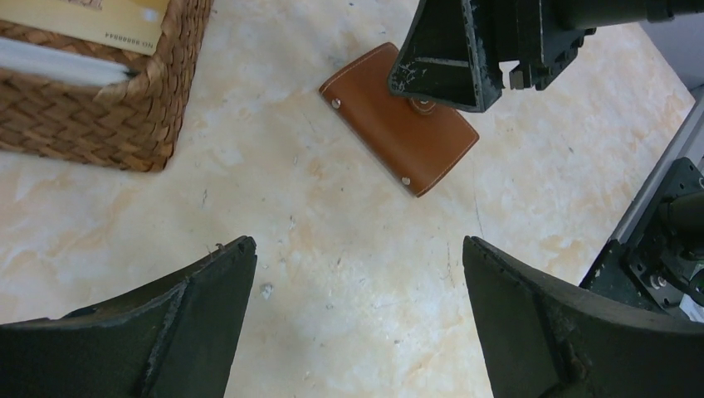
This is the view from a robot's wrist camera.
How far off is the spot at <35, 123> from whoever took this picture, in centimeters? Just the number. Answer: 14.5
Assess if the spot at <542, 168> is at a larger distance from the camera than the spot at <668, 166>. Answer: nope
Find the distance between the spot at <626, 297> and the camera. In centimeters, please. Just the number. Answer: 32.1
From where this photo was taken, how far away is the spot at <106, 366>, in centimeters? Just the number. Answer: 6.2
Which is farther out, the spot at <242, 93> or the spot at <657, 40>? Answer: spot at <657, 40>
